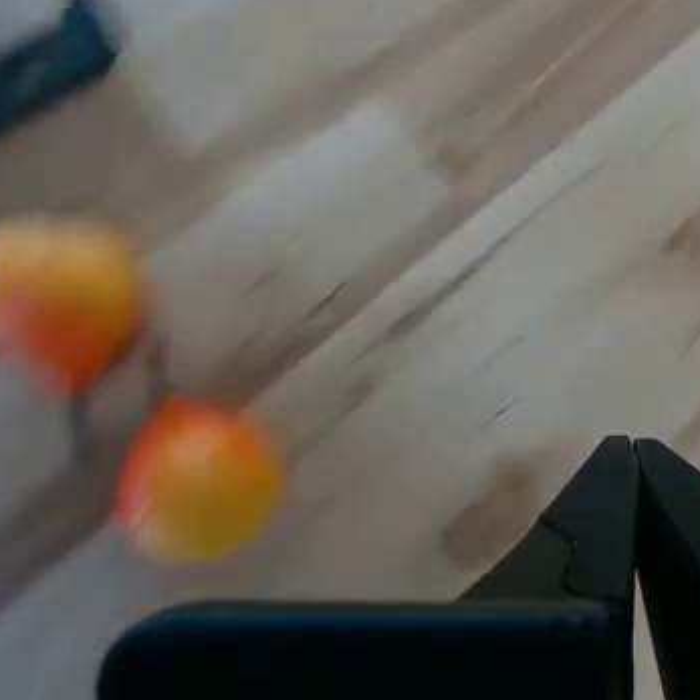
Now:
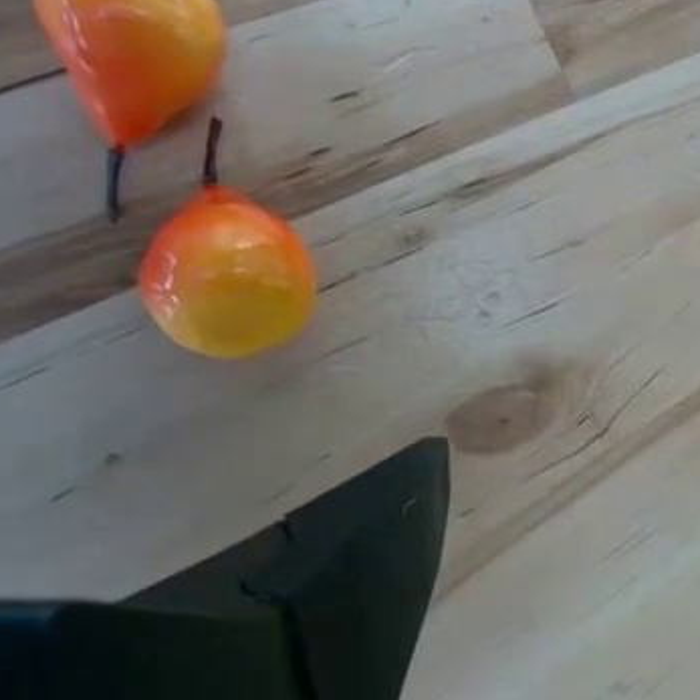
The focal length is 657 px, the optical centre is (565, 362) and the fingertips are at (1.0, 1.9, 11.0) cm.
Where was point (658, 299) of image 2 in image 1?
[611, 366]
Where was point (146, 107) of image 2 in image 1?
[86, 357]
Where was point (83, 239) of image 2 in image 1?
[62, 487]
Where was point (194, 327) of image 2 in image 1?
[179, 538]
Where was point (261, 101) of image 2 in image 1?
[190, 309]
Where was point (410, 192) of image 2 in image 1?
[347, 345]
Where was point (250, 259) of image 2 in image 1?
[207, 470]
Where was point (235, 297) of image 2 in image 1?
[205, 504]
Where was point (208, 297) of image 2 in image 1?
[182, 510]
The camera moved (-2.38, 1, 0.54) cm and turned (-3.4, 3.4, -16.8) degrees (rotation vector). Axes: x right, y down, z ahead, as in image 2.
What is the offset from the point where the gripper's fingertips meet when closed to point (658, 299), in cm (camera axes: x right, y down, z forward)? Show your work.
Match in image 1: (611, 366)
Lens distortion: small
With the camera's turn undone = (611, 366) rotated by (3.4, -3.4, 16.8) degrees = (575, 335)
Shift in x = 575 - 658 = -83 px
Pixels from centre = 575 - 565 = 10 px
Depth = (focal length * move right - pixels from centre * move ahead) / shift = (657 * (-2.38) - 10 * 0.54) / (-83) = (-1563.66 - 5.4) / (-83) = -1569.06 / (-83) = 18.9 cm
Right of the camera = (x - centre x) * depth / focal length = (658 - 565) * 18.9 / 657 = 2.7 cm
Down from the camera = (y - centre y) * depth / focal length = (299 - 362) * 18.9 / 657 = -1.8 cm
From the fingertips = (right, down, depth) - fingertips = (2.7, -1.8, 18.9) - (1.0, 1.9, 11.0) = (1.7, -3.7, 7.9) cm
Would closing now pinch that exact spot? no
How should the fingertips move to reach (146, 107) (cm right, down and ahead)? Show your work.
Match in image 1: (86, 357)
Lens distortion: small
With the camera's turn undone = (86, 357) rotated by (3.4, -3.4, 16.8) degrees = (49, 165)
Shift in x = 49 - 146 = -97 px
Pixels from centre = 49 - 565 = -516 px
Depth = (focal length * move right - pixels from centre * move ahead) / shift = (657 * (-2.38) - (-516) * 0.54) / (-97) = (-1563.66 - (-278.64)) / (-97) = -1285.02 / (-97) = 13.2 cm
Right of the camera = (x - centre x) * depth / focal length = (146 - 565) * 13.2 / 657 = -8.4 cm
Down from the camera = (y - centre y) * depth / focal length = (107 - 362) * 13.2 / 657 = -5.1 cm
From the fingertips = (right, down, depth) - fingertips = (-8.4, -5.1, 13.2) - (1.0, 1.9, 11.0) = (-9.4, -7.0, 2.2) cm
Would closing now pinch that exact spot? no
